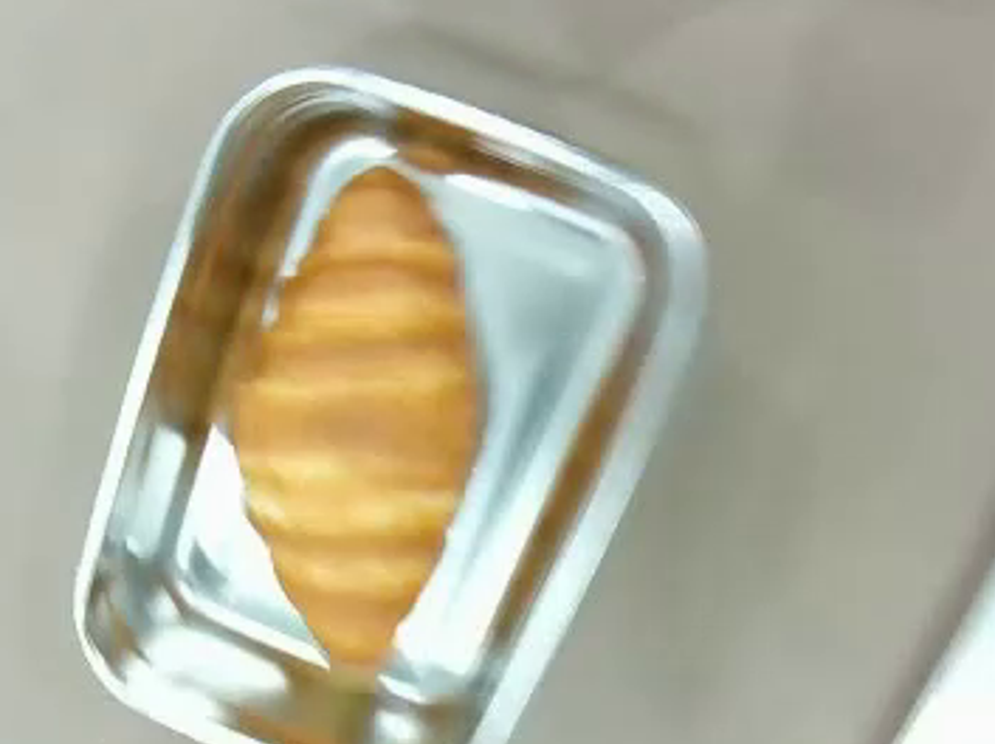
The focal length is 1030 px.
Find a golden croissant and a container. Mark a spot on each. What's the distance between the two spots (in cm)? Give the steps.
Golden croissant: at (359, 395), depth ≈ 27.0 cm
Container: at (579, 257), depth ≈ 28.4 cm
Difference in the image plane ≈ 7.3 cm
Depth difference = 28.4 - 27.0 = 1.4 cm
Distance = sqrt(difference in the image plane^2 + depth difference^2) = sqrt(7.3^2 + 1.4^2) = 7.4 cm
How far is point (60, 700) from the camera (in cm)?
35.8
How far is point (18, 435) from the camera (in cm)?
33.2
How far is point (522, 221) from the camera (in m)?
0.282
